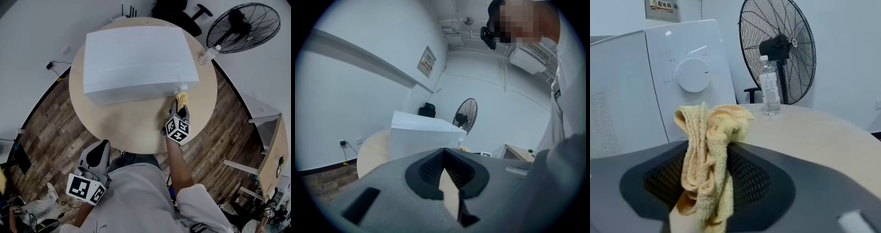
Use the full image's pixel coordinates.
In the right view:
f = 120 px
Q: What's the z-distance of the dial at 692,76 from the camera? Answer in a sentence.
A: It's about 11.5 cm away.
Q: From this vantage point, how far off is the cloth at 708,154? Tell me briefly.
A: Somewhere near 9.1 cm.
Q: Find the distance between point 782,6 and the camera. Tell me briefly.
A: Looks like 58.2 cm.
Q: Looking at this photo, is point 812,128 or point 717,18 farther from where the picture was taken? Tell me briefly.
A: Looks like point 717,18.
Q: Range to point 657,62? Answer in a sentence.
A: That's 10.8 cm.
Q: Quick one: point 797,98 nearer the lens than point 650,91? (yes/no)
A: no
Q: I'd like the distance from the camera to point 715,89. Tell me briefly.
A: 14.1 cm or so.
